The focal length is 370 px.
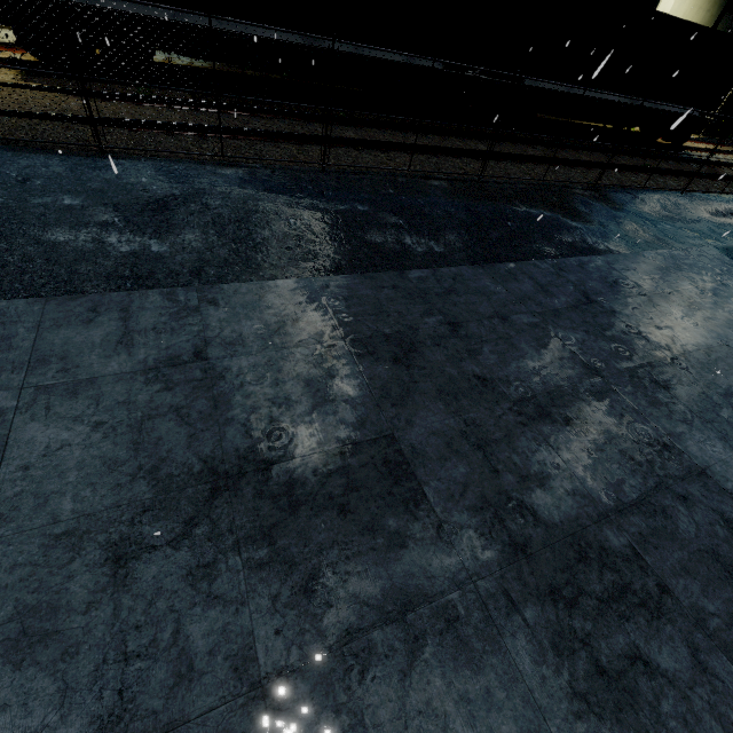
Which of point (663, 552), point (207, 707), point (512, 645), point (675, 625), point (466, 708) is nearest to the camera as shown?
point (207, 707)

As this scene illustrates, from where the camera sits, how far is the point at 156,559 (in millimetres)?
2254

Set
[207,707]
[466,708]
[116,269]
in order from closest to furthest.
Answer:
1. [207,707]
2. [466,708]
3. [116,269]

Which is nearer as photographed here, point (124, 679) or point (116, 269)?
point (124, 679)

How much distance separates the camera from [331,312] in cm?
430

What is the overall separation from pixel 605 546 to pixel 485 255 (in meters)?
5.54

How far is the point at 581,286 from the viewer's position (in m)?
5.84

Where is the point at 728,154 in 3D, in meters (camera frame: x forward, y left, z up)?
(19.81, -19.60, 11.49)

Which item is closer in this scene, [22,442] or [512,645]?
[512,645]

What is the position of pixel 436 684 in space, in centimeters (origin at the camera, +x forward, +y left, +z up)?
(205, -39, -178)

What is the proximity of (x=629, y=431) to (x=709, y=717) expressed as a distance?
221 centimetres

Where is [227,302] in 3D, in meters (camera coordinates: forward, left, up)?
(4.10, 1.56, 0.71)

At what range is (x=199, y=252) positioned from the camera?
17.8 feet

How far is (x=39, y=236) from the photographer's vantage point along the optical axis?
4.93m

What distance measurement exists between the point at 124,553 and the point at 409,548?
1.81 metres

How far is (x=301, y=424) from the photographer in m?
3.13

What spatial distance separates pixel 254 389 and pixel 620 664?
3.22 metres

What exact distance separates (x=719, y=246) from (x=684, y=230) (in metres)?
2.44

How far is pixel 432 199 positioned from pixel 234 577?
25.9 ft

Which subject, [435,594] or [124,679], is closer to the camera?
[124,679]

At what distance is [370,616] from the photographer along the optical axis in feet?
7.31

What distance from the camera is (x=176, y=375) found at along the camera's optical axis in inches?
129

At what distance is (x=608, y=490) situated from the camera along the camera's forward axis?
3168 mm
